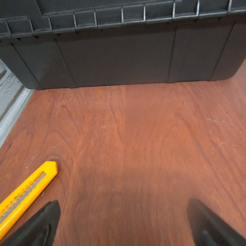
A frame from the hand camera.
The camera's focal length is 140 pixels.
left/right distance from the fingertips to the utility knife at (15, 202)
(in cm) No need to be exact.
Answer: left by 12 cm
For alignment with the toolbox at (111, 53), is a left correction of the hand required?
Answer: yes
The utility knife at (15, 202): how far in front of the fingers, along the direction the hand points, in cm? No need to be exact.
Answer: about 4 cm
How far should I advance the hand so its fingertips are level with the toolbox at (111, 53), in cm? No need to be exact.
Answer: about 18 cm
